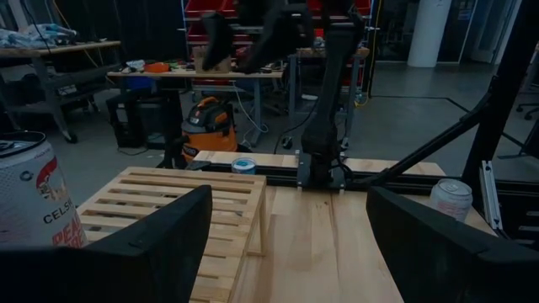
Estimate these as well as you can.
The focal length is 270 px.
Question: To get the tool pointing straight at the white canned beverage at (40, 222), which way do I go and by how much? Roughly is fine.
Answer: 19 cm to the left and 6 cm down

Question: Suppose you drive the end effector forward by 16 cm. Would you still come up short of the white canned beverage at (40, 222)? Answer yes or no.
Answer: no

